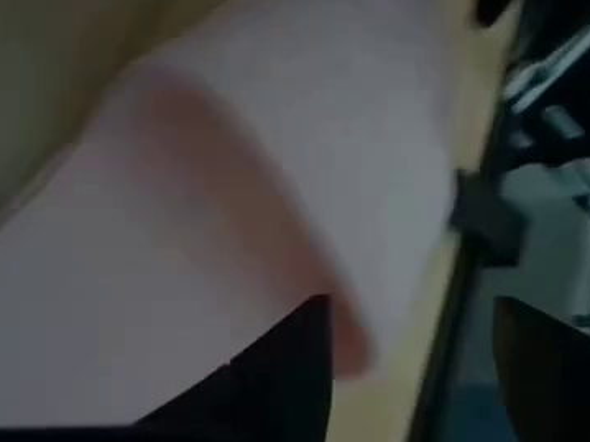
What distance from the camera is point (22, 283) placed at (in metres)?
0.148

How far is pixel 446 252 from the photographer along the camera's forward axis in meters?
0.231

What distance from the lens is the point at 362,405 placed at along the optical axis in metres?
0.205

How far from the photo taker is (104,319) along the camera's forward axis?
0.158 meters

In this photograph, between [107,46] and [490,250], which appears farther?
[490,250]

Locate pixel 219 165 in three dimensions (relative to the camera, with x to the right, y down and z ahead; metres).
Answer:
(-0.021, -0.016, 0.159)

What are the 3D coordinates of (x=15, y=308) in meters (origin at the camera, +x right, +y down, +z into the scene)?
(-0.072, 0.023, 0.147)

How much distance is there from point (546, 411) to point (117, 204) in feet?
0.412

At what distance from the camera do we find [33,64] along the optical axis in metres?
0.153

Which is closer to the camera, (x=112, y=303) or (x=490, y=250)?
(x=112, y=303)

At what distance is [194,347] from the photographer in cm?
16.9

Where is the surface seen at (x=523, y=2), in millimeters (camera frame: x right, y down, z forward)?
(124, -119, 278)

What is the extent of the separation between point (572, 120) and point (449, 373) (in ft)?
0.917

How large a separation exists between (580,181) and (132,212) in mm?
2115

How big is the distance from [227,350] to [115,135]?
0.073m

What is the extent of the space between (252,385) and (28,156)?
112 mm

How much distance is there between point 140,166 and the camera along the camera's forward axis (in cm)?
16.0

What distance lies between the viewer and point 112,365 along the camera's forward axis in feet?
0.519

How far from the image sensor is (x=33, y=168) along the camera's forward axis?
0.151 meters

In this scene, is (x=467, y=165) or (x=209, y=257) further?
(x=467, y=165)
